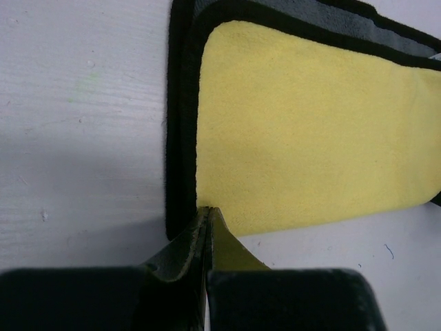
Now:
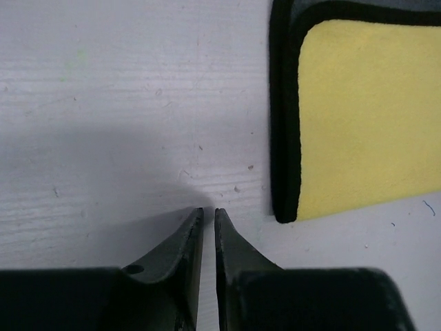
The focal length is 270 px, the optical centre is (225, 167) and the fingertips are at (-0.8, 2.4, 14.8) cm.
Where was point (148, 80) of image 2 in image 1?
[155, 111]
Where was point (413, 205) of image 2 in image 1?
[376, 247]
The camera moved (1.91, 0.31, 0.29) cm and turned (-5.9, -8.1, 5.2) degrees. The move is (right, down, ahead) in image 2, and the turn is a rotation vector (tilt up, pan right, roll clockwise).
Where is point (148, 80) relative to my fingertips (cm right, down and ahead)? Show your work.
In image 1: (155, 111)
Lens distortion: small
Corrected for the turn = (155, 111) rotated by (5.9, 8.1, -5.2) degrees = (187, 88)
Parallax in x = 187 - 148 = 39 px
Pixels from centre = 187 - 225 = -38 px
Depth = (focal length * move right - pixels from centre * move ahead) / parallax = (270 * 1.91 - (-38) * 0.29) / 39 = (515.7 - (-11.02)) / 39 = 526.72 / 39 = 13.5 cm
Right of the camera = (x - centre x) * depth / focal length = (148 - 225) * 13.5 / 270 = -3.9 cm
Down from the camera = (y - centre y) * depth / focal length = (80 - 167) * 13.5 / 270 = -4.3 cm
Offset = (right, down, depth) - fingertips = (-3.9, -4.3, 13.5) - (-0.8, 2.4, 14.8) = (-3.1, -6.7, -1.3) cm
Between the fingers? no
